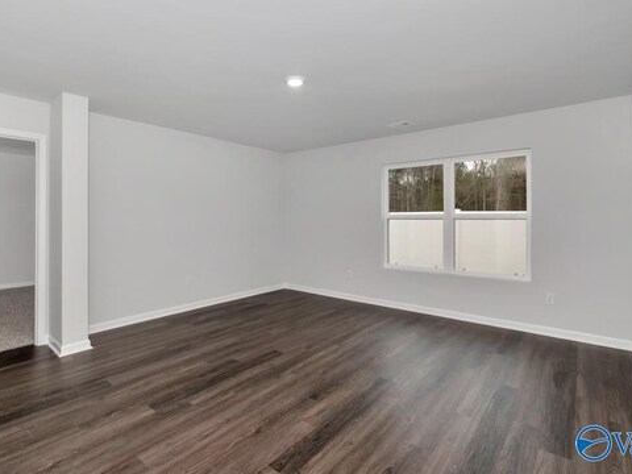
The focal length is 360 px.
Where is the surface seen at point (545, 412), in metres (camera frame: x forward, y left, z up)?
(2.56, -1.56, -1.21)

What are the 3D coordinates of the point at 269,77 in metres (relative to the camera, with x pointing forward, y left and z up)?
(3.03, 0.41, 1.37)

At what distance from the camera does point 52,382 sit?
2738 mm

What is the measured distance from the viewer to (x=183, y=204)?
16.1 feet

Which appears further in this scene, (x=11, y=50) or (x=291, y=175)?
(x=291, y=175)

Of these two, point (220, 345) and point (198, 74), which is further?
point (220, 345)

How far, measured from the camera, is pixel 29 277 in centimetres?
676

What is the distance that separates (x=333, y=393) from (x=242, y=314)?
2.42 m

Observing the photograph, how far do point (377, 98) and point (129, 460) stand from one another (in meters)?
3.55

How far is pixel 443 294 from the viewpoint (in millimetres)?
4923

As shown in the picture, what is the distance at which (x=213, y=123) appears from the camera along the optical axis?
4.44 meters

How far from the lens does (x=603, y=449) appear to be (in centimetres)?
218

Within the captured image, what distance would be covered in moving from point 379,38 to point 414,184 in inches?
119

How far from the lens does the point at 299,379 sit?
293 centimetres

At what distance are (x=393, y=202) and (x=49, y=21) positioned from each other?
14.7ft

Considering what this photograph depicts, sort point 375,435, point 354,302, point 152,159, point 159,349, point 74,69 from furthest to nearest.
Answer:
point 354,302 → point 152,159 → point 159,349 → point 74,69 → point 375,435

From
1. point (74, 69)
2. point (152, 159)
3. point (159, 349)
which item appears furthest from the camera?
point (152, 159)

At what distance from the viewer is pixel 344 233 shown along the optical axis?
232 inches

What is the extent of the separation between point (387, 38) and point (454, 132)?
8.66ft

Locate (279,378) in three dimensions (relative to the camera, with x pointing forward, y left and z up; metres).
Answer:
(2.93, 0.31, -1.18)

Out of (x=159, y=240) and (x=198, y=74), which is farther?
(x=159, y=240)

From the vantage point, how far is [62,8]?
1.97 m

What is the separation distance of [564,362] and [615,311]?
96 cm
